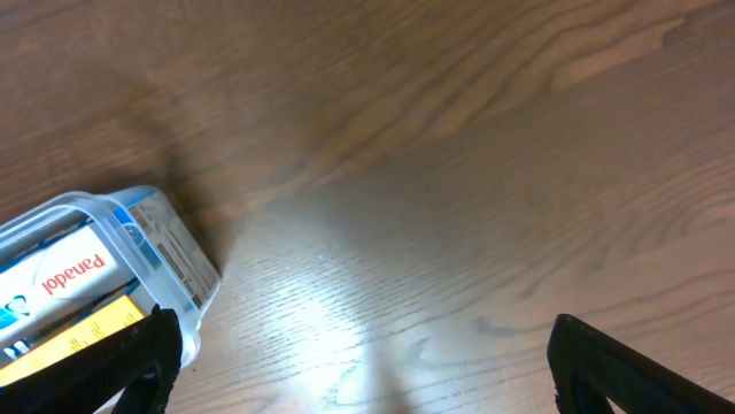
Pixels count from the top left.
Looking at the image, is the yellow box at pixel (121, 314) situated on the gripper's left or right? Left
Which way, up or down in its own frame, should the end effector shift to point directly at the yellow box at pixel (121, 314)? Down
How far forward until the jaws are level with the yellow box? About 122 millimetres
